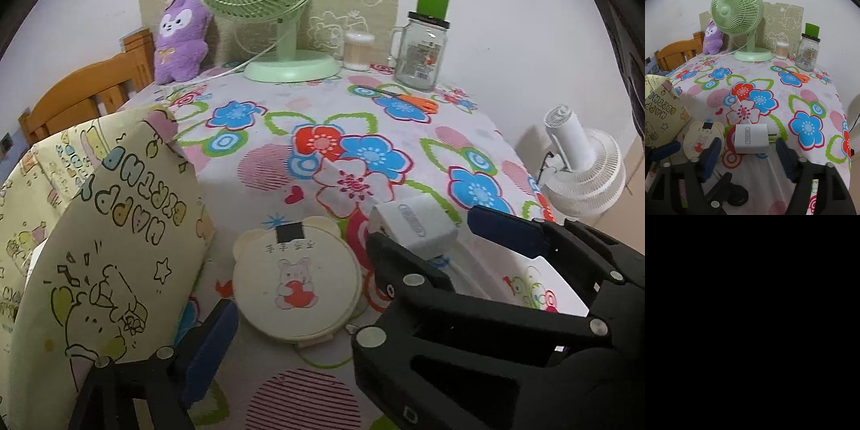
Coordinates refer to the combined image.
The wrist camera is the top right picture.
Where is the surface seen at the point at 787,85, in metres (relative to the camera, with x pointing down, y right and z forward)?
(-0.061, 0.093, 0.258)

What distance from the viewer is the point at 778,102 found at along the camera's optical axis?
8.33 inches

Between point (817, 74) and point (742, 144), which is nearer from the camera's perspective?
point (742, 144)

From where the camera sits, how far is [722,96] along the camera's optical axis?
0.734 feet

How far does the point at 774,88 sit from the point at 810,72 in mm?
209

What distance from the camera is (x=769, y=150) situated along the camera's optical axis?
14.2cm

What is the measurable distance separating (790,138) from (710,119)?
0.487ft

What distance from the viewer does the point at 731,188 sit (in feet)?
0.324

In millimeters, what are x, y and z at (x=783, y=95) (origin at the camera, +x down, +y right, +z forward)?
(-27, 72, 227)

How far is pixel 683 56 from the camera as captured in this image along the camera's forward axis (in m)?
0.656

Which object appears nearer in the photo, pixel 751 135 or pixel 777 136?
pixel 751 135

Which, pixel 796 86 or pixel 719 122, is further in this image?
pixel 796 86

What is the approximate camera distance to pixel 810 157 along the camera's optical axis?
0.427ft

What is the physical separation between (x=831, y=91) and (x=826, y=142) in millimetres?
199

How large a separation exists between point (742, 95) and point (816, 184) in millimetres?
226

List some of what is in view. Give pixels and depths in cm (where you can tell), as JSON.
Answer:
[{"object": "purple plush", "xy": [712, 39], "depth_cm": 41.1}, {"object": "white plug adapter", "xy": [751, 138], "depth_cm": 12.9}, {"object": "glass jar", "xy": [807, 53]}, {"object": "green fan", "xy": [749, 33]}, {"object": "cotton swab jar", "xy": [781, 49], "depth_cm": 37.1}]

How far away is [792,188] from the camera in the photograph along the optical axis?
0.100m

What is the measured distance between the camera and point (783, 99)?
21.8 cm
